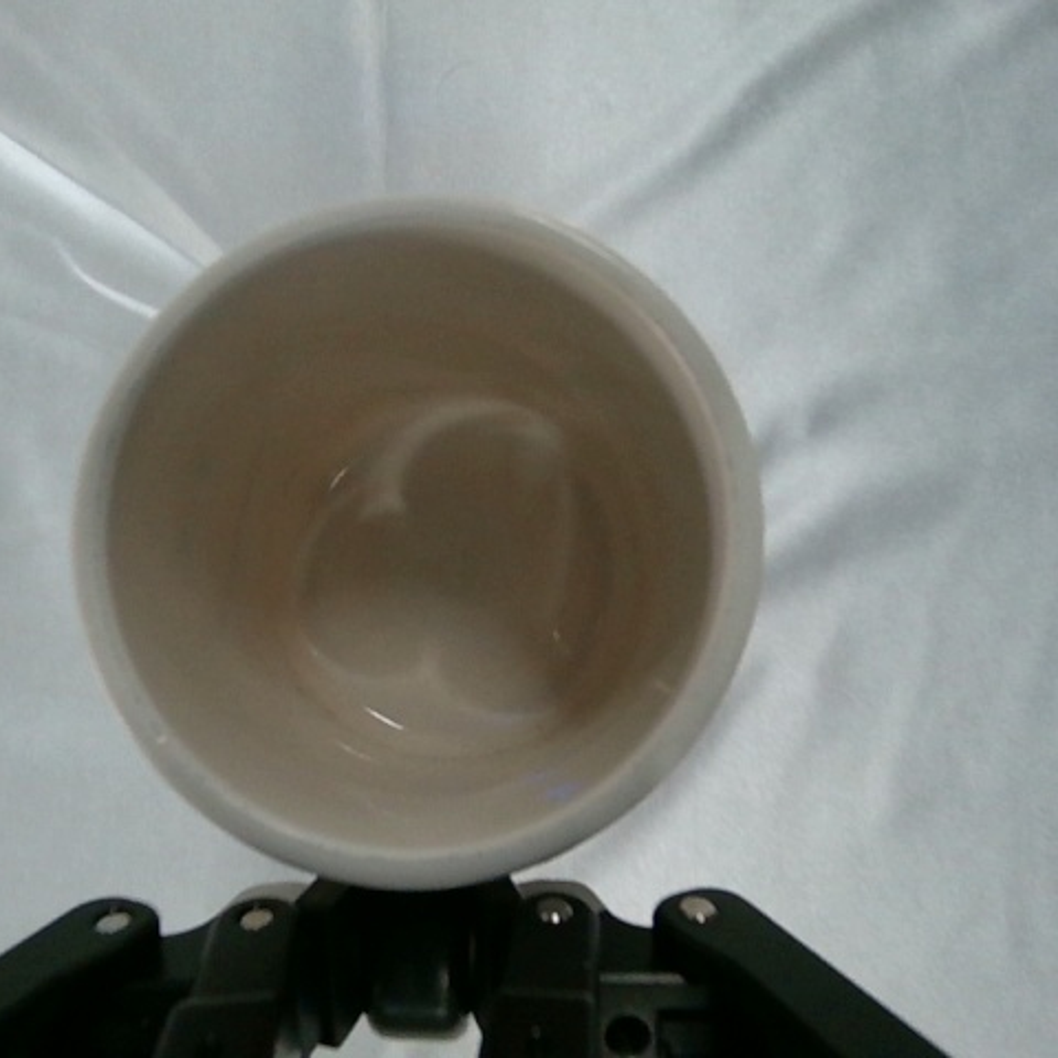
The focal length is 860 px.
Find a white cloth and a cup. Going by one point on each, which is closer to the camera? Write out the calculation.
White cloth: at (909, 208), depth ≈ 29.9 cm
Cup: at (419, 512), depth ≈ 20.0 cm
Comparison: 20.0 < 29.9
Answer: cup
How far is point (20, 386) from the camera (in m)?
0.29
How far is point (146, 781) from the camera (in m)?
0.27
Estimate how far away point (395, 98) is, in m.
0.31
